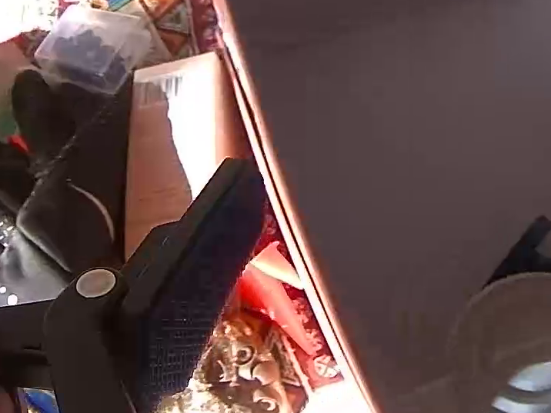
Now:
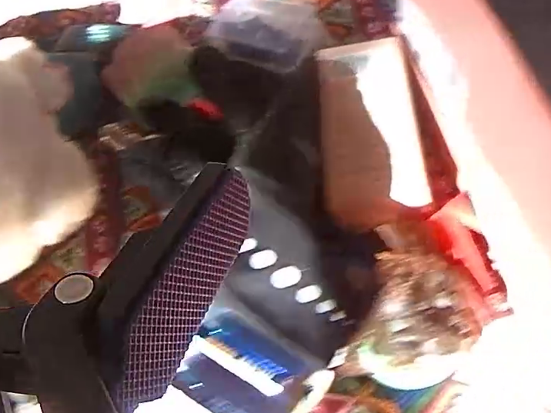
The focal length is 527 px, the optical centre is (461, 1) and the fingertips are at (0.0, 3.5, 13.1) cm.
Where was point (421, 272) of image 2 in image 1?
[220, 341]
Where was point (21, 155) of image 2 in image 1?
out of view
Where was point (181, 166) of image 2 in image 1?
out of view
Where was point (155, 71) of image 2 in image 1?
out of view
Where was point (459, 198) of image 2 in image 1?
[271, 248]
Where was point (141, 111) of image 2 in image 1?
out of view
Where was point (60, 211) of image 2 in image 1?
out of view
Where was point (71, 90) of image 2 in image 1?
out of view
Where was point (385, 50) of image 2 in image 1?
[201, 68]
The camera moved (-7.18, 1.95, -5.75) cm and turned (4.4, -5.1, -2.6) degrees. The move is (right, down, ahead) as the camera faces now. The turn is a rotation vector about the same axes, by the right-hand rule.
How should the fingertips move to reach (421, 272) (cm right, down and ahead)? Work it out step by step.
In image 1: (220, 341)
Lens distortion: too large to triangulate
Depth: about 22.5 cm
Right of the camera: about -1.9 cm
Down from the camera: about 12.8 cm
From the fingertips = (right, down, depth) - fingertips = (-1.9, 12.8, 22.5) - (0.0, 3.5, 13.1) = (-1.9, 9.3, 9.4) cm
Between the fingers? no
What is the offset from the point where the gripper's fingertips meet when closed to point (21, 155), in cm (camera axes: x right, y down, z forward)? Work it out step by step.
In image 1: out of view, so can't triangulate
Depth: about 18.3 cm
Right of the camera: about -21.3 cm
Down from the camera: about 7.5 cm
From the fingertips = (right, down, depth) - fingertips = (-21.3, 7.5, 18.3) - (0.0, 3.5, 13.1) = (-21.3, 4.0, 5.2) cm
Between the fingers? no
